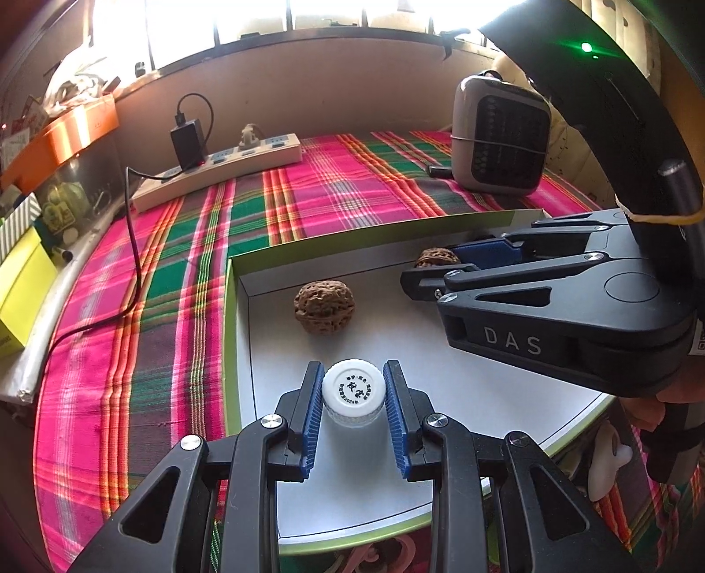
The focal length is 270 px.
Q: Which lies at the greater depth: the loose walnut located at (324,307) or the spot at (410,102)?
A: the spot at (410,102)
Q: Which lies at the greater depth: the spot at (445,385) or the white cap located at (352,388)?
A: the spot at (445,385)
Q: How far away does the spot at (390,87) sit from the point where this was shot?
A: 40.5cm
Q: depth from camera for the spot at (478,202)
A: 25.0cm
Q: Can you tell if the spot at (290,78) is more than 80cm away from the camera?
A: no
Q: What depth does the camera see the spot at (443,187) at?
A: 26.6cm
